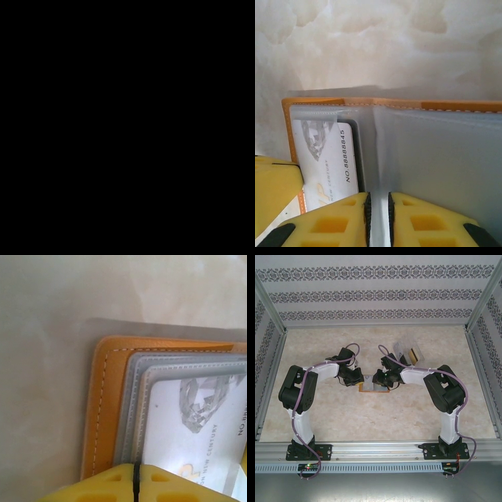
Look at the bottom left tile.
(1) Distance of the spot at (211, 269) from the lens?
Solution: 9.1 cm.
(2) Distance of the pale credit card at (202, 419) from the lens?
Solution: 9.9 cm.
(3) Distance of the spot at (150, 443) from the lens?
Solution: 9.0 cm.
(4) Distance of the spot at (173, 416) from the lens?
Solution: 9.1 cm.
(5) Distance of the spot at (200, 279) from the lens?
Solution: 9.1 cm.
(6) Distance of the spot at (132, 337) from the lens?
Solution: 8.1 cm.
